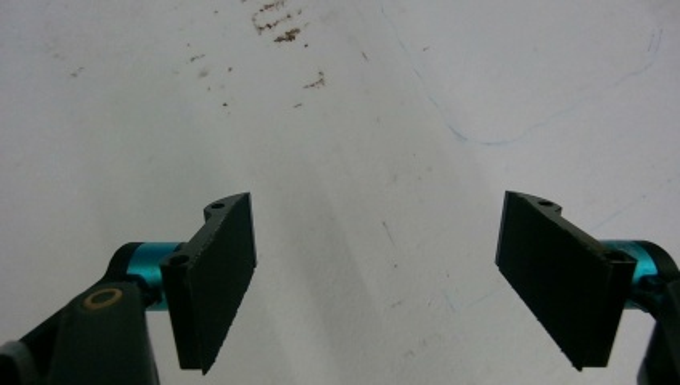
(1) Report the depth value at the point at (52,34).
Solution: 7.7 in
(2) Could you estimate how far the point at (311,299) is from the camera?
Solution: 7.6 in
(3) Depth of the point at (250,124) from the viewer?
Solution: 7.9 in
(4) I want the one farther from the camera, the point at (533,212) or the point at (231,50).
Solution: The point at (231,50)
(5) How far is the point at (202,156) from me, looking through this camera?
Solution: 7.7 in
